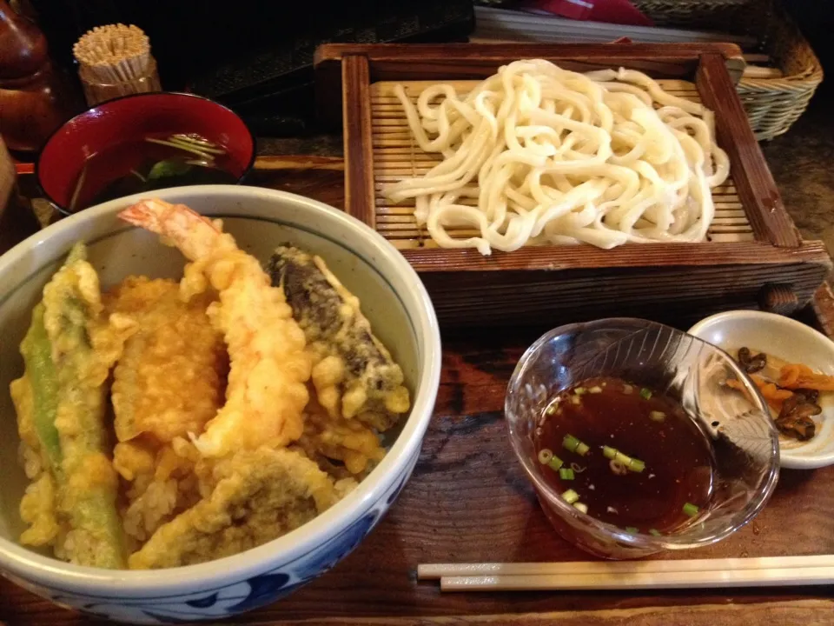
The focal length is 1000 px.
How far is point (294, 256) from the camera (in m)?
0.399
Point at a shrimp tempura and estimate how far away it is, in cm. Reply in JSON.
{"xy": [242, 330], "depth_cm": 37.0}
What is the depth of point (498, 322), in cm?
49.0
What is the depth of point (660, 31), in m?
0.680
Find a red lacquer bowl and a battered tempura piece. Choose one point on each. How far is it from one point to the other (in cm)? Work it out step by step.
Red lacquer bowl: pixel (135, 129), depth ≈ 49.9 cm
Battered tempura piece: pixel (71, 419), depth ≈ 35.5 cm
Difference across the image ≈ 13.1 cm
Depth difference = 49.9 − 35.5 = 14.4 cm
Total distance = √(difference across the image² + depth difference²) = √(13.1² + 14.4²) = 19.5 cm
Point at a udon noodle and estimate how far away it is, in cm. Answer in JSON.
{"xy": [562, 159], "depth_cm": 53.1}
